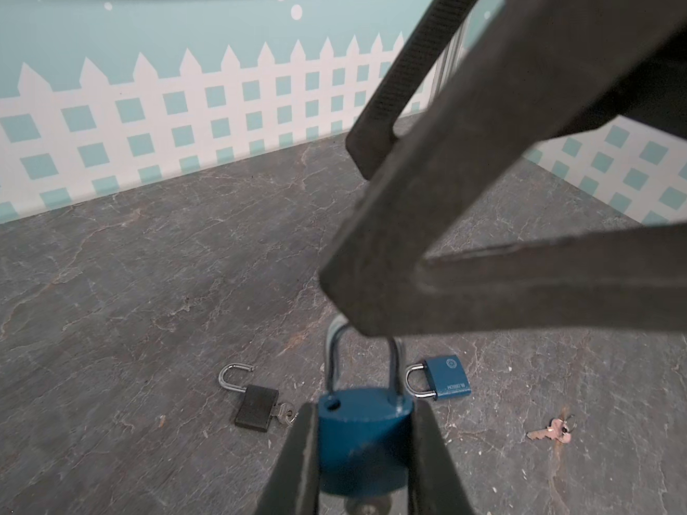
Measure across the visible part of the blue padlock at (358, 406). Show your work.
True size ≈ 2.4 cm
Opposite edges: (318, 404), (412, 410)
Size in the image = √((412 − 318)² + (410 − 404)²) = 94 px
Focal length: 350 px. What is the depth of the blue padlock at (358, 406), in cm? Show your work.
Distance = focal length × true size ÷ size in the image = 350 × 2.4 ÷ 94 = 8.9 cm
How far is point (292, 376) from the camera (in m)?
0.334
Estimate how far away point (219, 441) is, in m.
0.288
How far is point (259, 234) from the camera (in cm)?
46.9
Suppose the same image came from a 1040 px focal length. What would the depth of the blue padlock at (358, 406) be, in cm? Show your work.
Distance = focal length × true size ÷ size in the image = 1040 × 2.4 ÷ 94 = 26.6 cm
